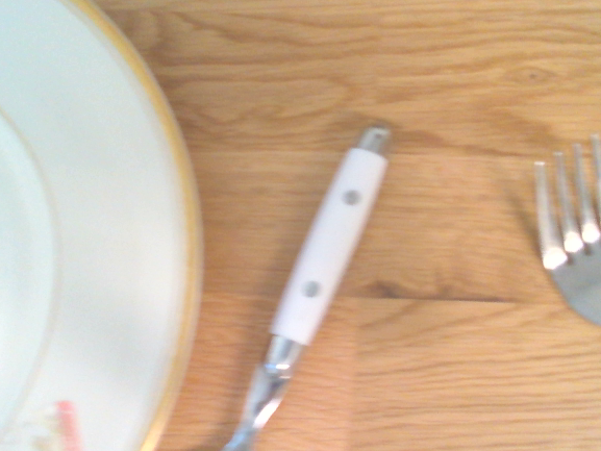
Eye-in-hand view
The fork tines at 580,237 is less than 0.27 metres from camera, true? yes
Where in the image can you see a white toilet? no white toilet in view
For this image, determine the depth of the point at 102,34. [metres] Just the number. 0.200
